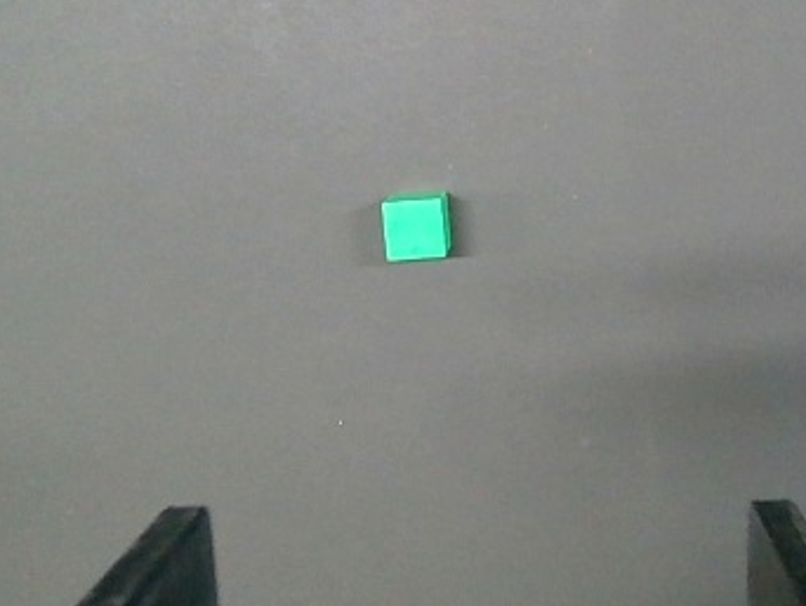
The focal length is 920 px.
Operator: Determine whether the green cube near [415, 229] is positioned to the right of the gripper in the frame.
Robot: no
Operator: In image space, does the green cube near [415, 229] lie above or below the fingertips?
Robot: above
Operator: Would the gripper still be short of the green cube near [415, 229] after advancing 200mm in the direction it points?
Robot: yes
